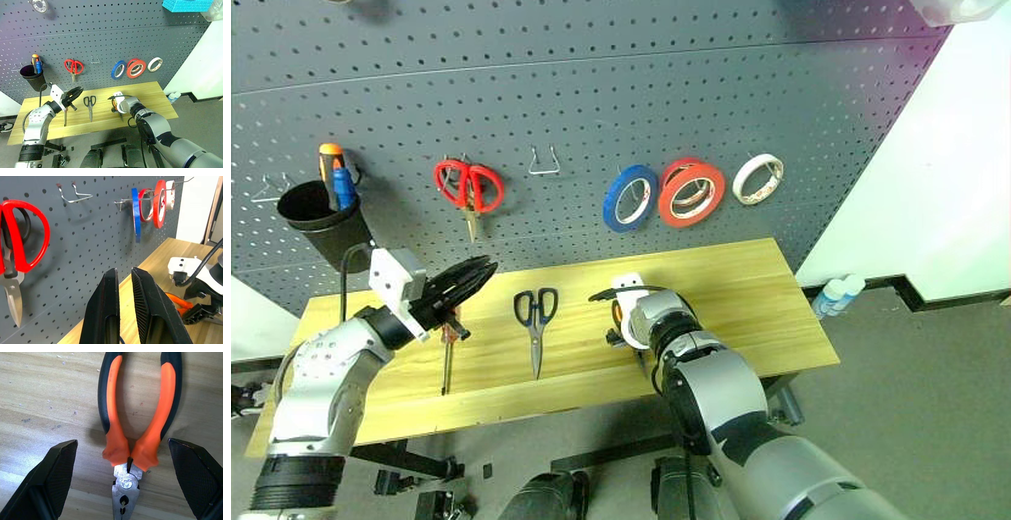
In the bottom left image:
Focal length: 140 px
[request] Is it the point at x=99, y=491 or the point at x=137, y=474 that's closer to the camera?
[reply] The point at x=137, y=474
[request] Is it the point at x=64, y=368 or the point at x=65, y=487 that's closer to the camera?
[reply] The point at x=65, y=487
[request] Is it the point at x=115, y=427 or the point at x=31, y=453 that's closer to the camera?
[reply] The point at x=115, y=427
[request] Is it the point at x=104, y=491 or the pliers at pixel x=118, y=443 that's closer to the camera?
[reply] The pliers at pixel x=118, y=443
